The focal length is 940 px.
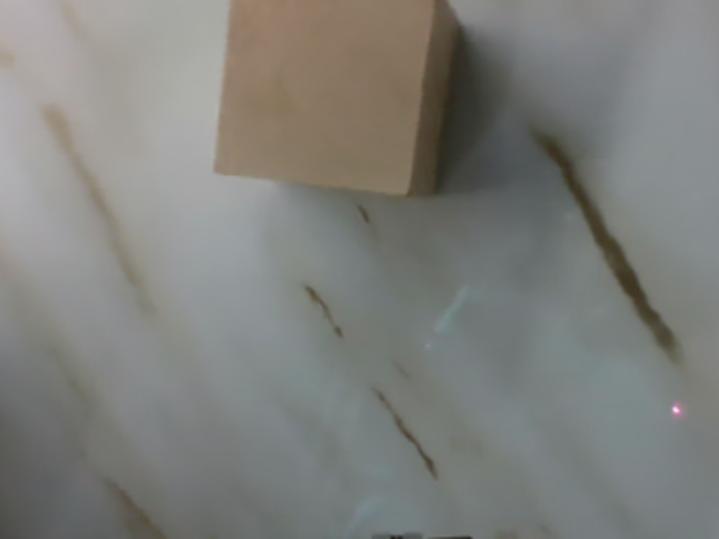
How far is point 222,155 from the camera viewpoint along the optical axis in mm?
275

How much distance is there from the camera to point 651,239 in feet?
1.02

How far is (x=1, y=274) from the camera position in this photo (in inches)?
14.11

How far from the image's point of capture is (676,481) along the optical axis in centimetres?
31.5

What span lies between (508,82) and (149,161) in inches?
5.13

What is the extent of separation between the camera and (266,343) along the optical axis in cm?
34.0

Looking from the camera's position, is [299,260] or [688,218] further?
[299,260]

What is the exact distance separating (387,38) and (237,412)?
0.493 ft

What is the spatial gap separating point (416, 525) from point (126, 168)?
6.49 inches

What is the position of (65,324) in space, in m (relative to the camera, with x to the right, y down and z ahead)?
(-0.108, 0.021, 0.355)

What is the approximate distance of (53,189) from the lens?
352 millimetres

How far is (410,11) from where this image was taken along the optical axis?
0.26 m

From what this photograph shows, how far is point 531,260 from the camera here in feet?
1.05

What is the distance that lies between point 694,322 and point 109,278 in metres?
0.21

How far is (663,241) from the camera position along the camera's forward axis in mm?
310

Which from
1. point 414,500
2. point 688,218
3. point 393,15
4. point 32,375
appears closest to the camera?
point 393,15

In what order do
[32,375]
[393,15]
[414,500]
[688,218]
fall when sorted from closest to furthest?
[393,15], [688,218], [414,500], [32,375]

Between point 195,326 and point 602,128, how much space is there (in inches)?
6.27

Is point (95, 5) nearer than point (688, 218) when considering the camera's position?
No

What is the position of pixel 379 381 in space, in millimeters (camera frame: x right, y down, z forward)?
(7, 40, 333)

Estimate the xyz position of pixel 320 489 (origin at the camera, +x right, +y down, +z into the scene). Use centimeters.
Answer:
(-1.4, 8.0, 34.0)

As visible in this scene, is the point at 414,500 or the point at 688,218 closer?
the point at 688,218

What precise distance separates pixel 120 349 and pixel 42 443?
0.157 ft
